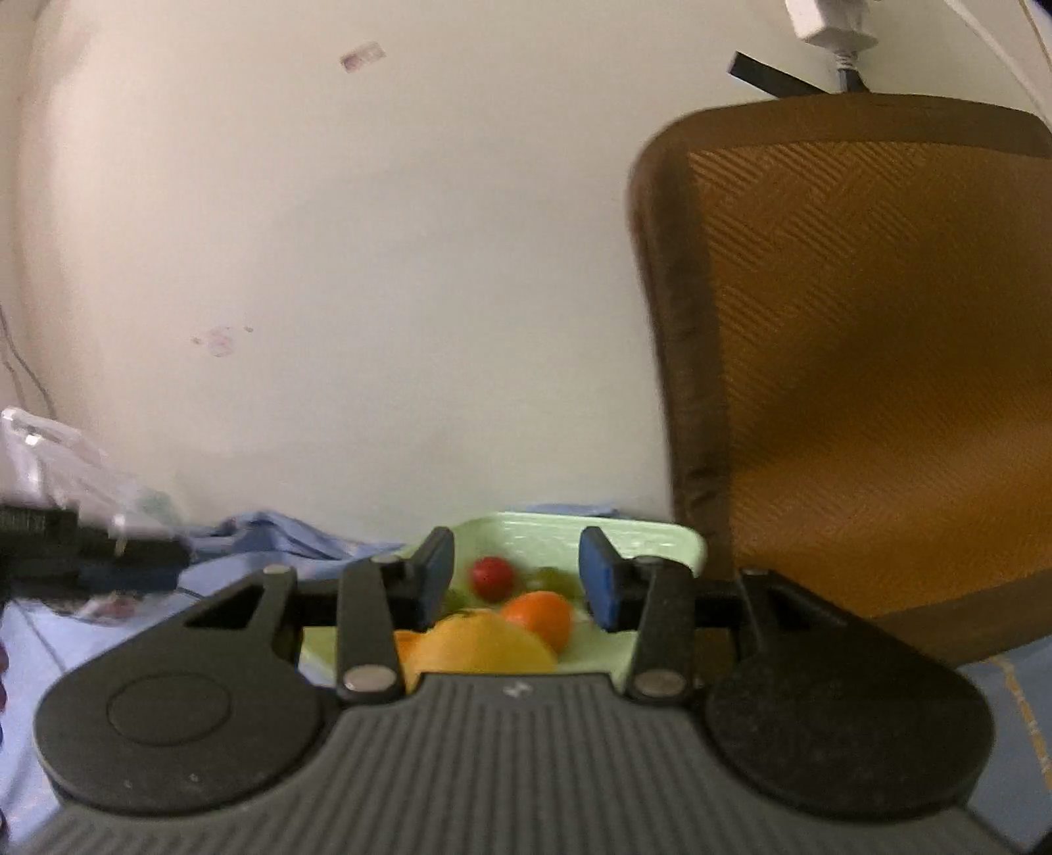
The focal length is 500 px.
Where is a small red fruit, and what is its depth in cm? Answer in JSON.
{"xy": [492, 577], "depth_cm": 29.8}
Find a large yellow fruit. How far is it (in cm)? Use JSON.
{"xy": [487, 648], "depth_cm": 16.9}
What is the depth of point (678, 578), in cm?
8.9
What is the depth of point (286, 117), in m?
0.294
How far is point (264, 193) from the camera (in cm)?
31.8
